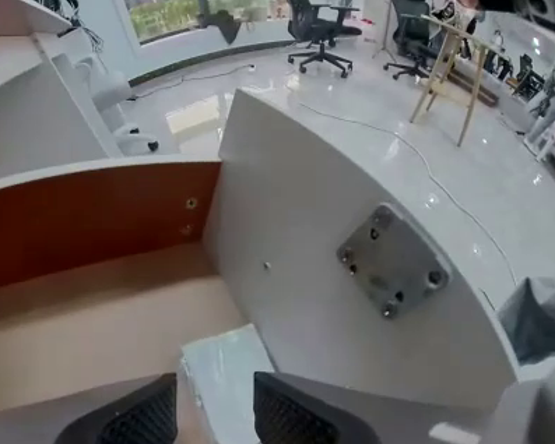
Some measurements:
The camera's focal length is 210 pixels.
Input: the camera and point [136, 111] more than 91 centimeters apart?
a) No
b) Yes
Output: b
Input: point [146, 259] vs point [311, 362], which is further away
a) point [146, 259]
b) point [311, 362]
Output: a
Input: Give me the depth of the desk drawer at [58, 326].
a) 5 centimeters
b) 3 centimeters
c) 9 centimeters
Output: c
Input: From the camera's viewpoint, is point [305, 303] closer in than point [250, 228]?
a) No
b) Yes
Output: b
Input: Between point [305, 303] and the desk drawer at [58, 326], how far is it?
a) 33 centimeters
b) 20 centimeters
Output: b
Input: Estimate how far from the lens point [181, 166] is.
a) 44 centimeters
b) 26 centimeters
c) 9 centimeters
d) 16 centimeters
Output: d
